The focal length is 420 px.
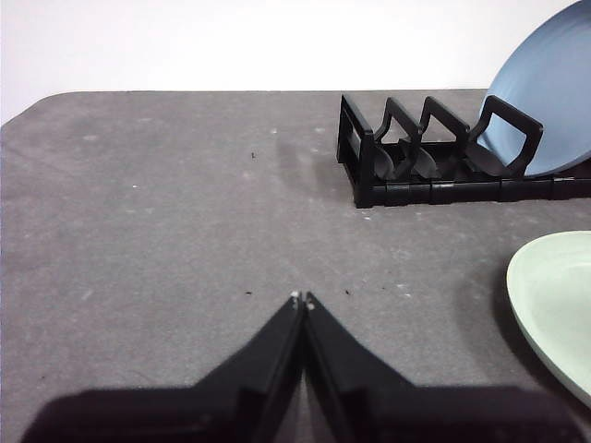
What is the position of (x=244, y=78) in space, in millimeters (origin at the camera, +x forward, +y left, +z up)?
(752, 104, 257)

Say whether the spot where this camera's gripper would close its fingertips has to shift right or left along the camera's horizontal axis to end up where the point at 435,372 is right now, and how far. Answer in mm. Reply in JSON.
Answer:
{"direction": "right", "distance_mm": 81}

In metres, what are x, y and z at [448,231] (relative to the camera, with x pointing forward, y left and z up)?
(0.387, -0.135, -0.008)

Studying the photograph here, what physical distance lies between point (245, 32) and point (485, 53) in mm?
434

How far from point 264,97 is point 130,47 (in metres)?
0.235

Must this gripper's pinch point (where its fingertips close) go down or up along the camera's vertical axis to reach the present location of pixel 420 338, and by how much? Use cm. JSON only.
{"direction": "down", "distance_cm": 5.0}

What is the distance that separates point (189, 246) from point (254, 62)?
0.490 m

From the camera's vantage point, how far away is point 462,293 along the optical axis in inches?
12.48

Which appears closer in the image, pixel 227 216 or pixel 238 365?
pixel 238 365

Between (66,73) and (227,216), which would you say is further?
(66,73)

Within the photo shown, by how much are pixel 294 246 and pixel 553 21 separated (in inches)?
15.53

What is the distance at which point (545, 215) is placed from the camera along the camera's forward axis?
41.7 centimetres

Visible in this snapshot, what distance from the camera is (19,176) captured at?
450mm

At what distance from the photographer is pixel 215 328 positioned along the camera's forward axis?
0.278 meters

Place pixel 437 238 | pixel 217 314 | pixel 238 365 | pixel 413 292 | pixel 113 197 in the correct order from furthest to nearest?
pixel 113 197, pixel 437 238, pixel 413 292, pixel 217 314, pixel 238 365

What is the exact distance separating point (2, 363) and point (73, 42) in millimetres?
612

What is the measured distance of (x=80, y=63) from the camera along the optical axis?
2.317 ft

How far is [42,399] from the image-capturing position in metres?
0.232

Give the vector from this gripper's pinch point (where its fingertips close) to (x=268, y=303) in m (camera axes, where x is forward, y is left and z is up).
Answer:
(0.167, 0.024, -0.031)

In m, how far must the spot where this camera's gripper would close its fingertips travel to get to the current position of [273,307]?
0.168

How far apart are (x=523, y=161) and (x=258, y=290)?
299mm

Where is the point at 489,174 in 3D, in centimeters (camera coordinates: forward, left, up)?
(44.6, -19.9, 5.0)

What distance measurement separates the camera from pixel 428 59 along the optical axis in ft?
2.514

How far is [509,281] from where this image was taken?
290mm

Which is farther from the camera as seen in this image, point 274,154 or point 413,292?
point 274,154

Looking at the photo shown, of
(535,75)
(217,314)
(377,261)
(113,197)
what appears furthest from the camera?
(535,75)

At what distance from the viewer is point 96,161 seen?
1.591ft
